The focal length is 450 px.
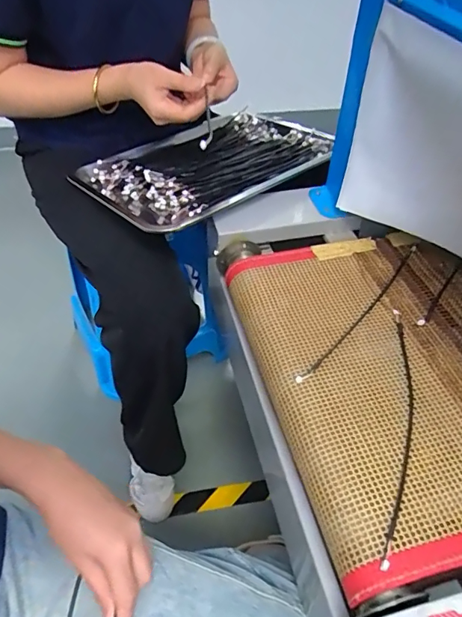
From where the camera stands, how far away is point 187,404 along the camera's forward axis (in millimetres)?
1182

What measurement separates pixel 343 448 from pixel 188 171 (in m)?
0.487

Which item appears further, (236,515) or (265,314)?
(236,515)

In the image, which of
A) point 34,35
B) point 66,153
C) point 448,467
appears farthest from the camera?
point 66,153

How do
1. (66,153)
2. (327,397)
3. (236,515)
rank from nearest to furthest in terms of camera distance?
1. (327,397)
2. (66,153)
3. (236,515)

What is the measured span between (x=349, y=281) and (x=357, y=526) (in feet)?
0.961

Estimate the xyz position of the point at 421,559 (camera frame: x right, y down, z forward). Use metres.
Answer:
(0.149, 0.197, 0.355)

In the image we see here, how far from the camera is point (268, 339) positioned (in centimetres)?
51.9

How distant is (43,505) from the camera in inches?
13.84

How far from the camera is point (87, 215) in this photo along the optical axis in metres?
0.725

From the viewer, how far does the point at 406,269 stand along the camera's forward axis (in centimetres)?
58.7

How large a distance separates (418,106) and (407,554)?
45.7 cm

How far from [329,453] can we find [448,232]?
1.134ft

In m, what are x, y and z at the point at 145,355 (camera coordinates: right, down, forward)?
(-0.135, 0.074, 0.714)

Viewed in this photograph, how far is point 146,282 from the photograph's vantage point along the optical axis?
2.161ft

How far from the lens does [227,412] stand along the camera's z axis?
3.805 ft

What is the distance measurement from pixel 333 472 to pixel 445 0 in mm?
445

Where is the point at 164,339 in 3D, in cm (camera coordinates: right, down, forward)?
(-10.2, 4.8, 69.6)

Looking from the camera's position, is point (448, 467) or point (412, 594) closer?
point (412, 594)

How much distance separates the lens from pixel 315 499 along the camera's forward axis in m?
0.412

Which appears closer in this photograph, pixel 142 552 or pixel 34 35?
pixel 142 552

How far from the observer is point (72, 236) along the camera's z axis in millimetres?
759

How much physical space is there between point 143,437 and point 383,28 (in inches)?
26.72
